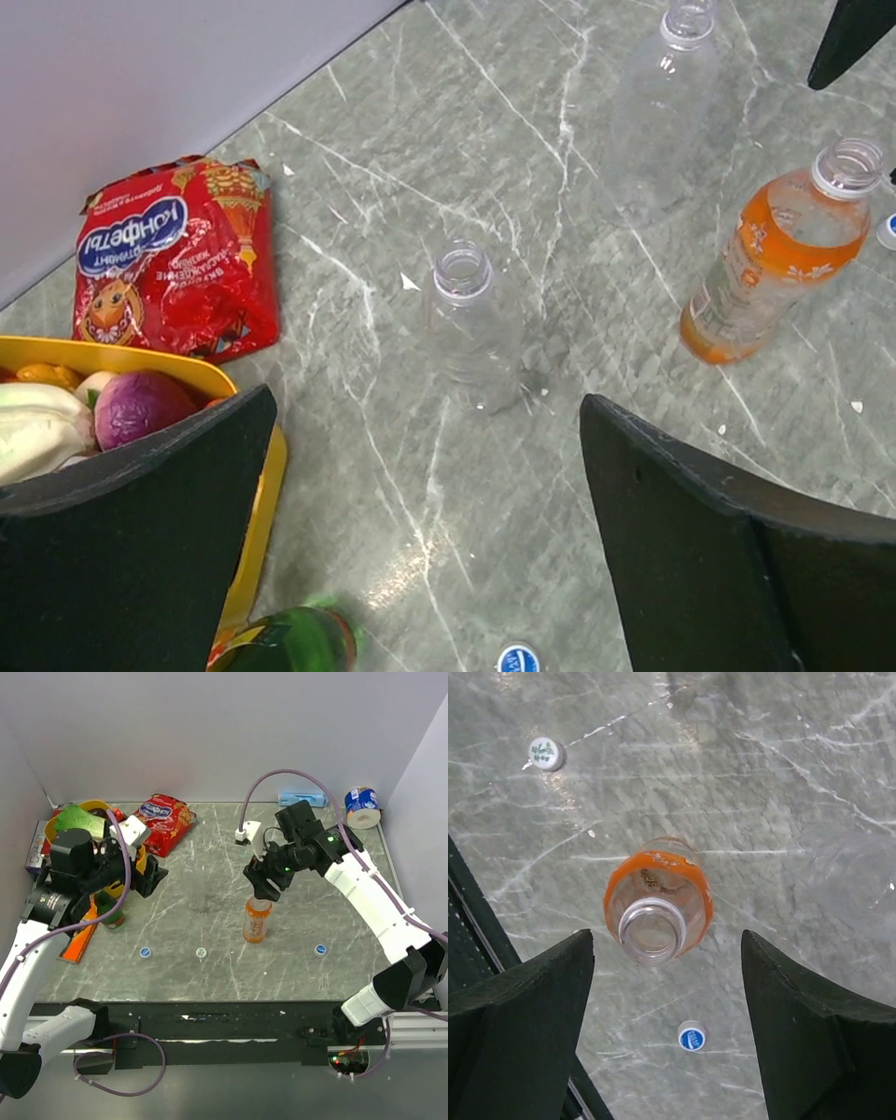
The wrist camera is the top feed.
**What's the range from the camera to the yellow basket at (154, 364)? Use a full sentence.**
The camera sees the yellow basket at (154, 364) at a depth of 40 cm.

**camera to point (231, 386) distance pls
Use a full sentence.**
Along the camera's viewing axis, point (231, 386) is 37 cm out.

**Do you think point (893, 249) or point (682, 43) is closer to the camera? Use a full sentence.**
Of point (893, 249) and point (682, 43), the camera is closer to point (682, 43).

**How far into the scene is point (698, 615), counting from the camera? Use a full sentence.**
The range from the camera to point (698, 615) is 9 cm.

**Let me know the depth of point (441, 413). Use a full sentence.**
Point (441, 413) sits 46 cm from the camera.

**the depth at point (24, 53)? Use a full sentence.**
The picture puts point (24, 53) at a depth of 44 cm.

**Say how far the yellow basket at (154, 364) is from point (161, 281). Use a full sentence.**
A string stretched from the yellow basket at (154, 364) to point (161, 281) would measure 12 cm.

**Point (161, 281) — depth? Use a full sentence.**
Judging by eye, point (161, 281) is 49 cm from the camera.

